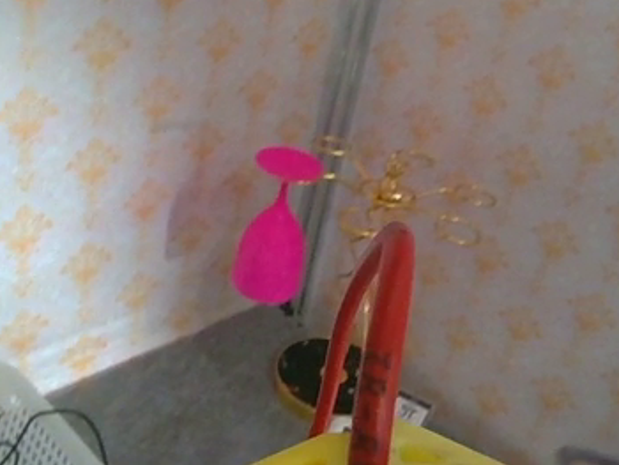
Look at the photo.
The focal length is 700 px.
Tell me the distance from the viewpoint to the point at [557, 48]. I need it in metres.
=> 0.734 m
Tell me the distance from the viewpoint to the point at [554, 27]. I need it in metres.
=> 0.731 m
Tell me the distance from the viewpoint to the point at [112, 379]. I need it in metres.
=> 0.868 m
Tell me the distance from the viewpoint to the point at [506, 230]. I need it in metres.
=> 0.832 m
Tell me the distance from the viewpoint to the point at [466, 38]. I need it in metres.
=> 0.806 m
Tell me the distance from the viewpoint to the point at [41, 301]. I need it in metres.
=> 0.770 m
